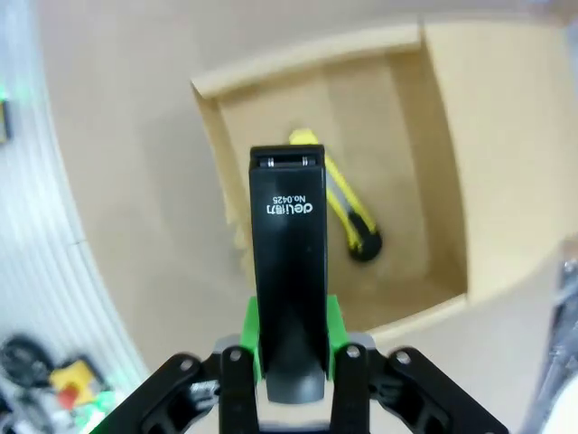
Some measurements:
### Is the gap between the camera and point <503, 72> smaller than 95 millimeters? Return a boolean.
false

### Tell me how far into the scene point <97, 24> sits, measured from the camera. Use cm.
Looks like 26.4 centimeters.

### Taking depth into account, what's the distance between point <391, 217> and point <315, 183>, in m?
It's about 0.246 meters.

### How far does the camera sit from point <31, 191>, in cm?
Approximately 42.8 centimeters.

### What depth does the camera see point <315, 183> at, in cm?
Point <315, 183> sits about 10.8 centimeters away.

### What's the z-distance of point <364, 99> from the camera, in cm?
Estimated at 30.2 centimeters.

